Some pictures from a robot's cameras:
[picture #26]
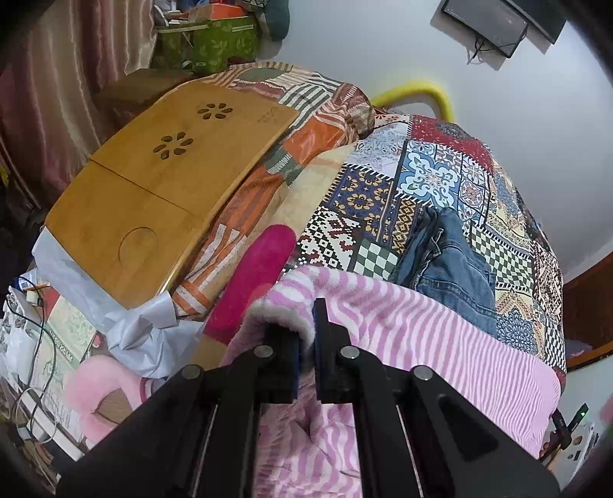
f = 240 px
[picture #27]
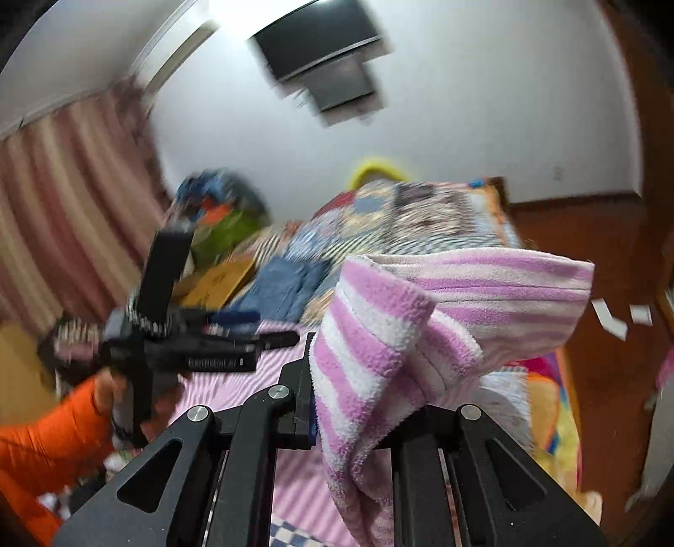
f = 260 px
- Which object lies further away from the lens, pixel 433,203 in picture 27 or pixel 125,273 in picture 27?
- Pixel 125,273 in picture 27.
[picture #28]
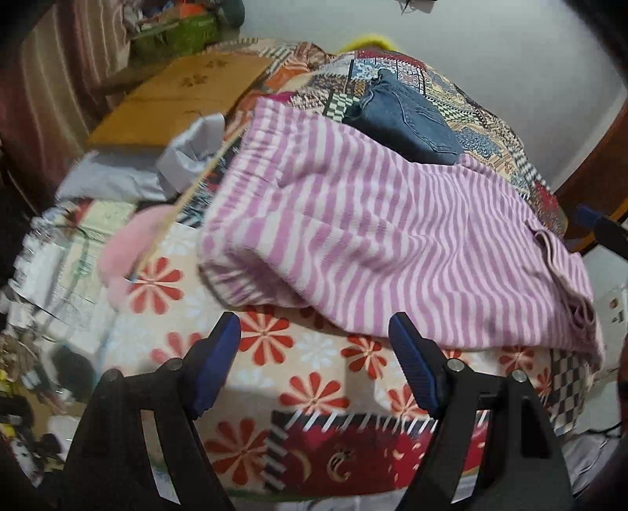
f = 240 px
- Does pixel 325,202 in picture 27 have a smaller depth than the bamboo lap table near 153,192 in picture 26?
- No.
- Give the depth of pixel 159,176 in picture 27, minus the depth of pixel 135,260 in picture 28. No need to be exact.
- 157 cm.
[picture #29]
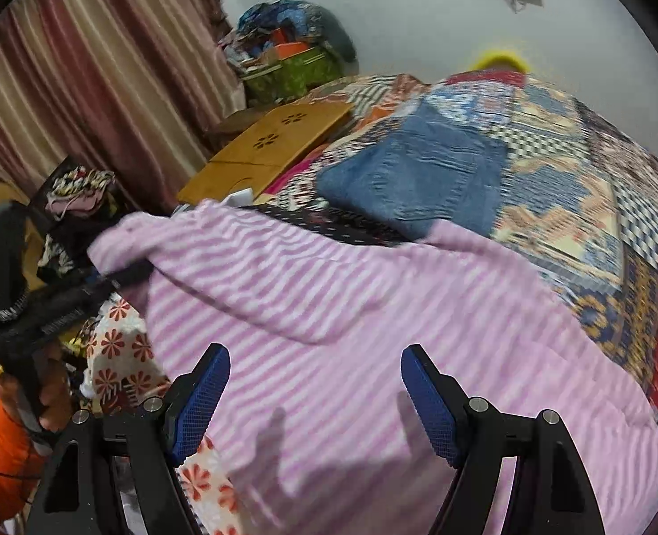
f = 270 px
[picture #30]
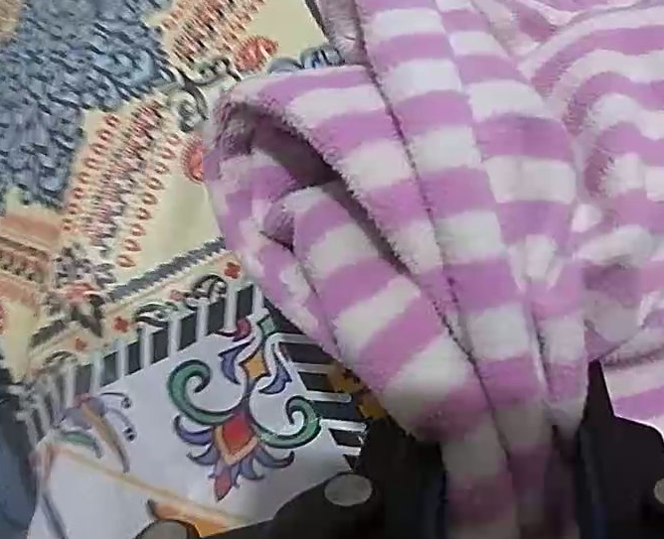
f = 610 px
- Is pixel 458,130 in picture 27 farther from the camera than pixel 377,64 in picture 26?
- Yes.
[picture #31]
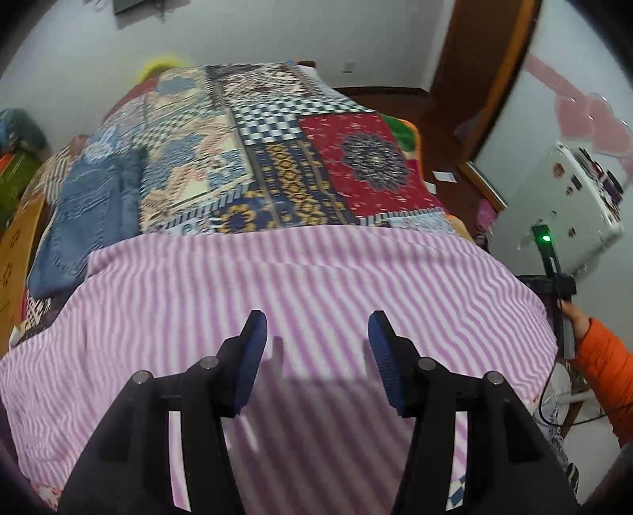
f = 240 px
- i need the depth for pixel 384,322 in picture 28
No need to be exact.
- ~16 cm.
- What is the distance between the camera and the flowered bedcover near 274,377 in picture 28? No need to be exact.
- ~12 cm.
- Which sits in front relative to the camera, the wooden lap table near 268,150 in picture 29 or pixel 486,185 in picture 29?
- Pixel 486,185 in picture 29.
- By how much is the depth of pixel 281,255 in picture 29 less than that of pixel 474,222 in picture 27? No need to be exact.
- 28 cm.
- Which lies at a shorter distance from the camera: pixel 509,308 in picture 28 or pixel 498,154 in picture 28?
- Pixel 509,308 in picture 28.
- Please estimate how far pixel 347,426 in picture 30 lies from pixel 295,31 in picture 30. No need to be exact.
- ~14 cm.
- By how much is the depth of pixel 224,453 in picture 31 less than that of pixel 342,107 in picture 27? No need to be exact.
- 133 cm.
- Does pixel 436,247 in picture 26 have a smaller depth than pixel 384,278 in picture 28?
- No.
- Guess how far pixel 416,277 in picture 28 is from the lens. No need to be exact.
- ~18 cm.
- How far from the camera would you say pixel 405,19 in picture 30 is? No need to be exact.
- ~10 cm.
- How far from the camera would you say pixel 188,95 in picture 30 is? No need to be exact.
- ~20 cm.
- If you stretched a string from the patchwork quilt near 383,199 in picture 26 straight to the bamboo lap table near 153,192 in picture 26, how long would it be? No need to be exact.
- ~38 cm.
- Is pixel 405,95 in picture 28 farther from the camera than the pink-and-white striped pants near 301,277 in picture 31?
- Yes.
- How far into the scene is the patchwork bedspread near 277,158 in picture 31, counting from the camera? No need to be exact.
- ~29 cm.
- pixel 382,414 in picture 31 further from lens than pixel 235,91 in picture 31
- No.
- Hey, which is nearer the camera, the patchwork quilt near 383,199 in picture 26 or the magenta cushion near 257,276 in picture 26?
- The magenta cushion.
